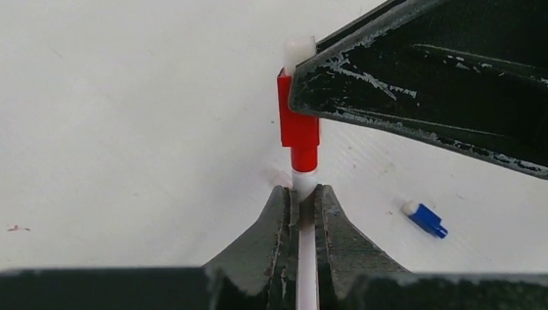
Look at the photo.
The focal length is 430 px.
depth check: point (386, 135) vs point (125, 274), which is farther Point (386, 135).
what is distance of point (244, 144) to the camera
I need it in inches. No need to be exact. Roughly 13 inches.
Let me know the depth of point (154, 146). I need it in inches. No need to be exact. Roughly 13 inches.
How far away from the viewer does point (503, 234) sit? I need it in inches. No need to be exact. Roughly 14 inches.
